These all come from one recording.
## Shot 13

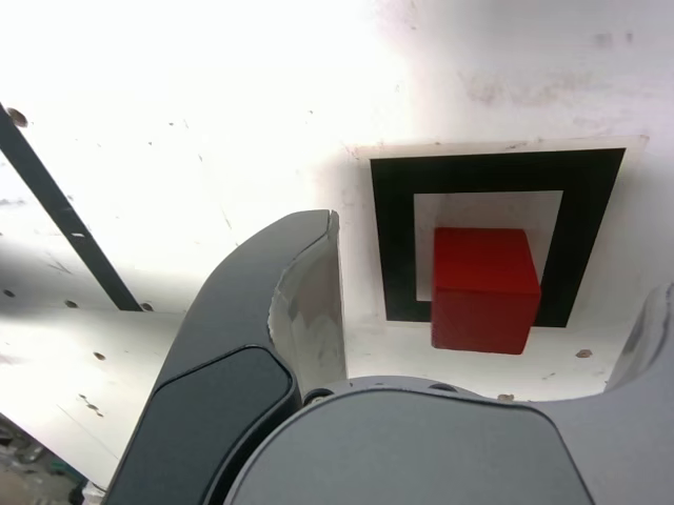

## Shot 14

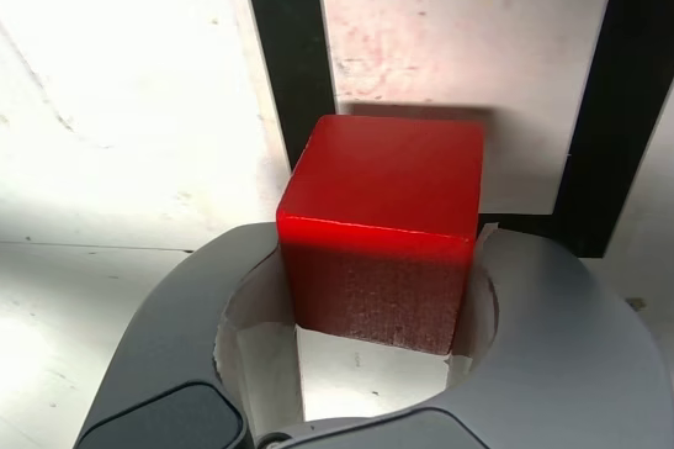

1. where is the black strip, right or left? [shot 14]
right
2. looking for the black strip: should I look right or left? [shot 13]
left
